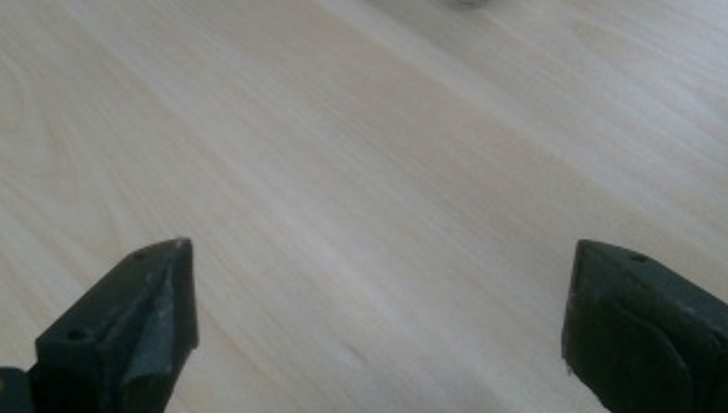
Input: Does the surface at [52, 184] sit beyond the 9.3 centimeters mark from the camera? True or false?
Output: true
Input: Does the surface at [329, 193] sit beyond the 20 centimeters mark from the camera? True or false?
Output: false
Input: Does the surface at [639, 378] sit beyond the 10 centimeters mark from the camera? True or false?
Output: false
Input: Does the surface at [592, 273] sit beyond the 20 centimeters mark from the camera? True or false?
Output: false
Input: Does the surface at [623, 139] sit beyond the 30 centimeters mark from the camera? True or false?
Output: false
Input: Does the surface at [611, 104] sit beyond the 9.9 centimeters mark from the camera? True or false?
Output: true
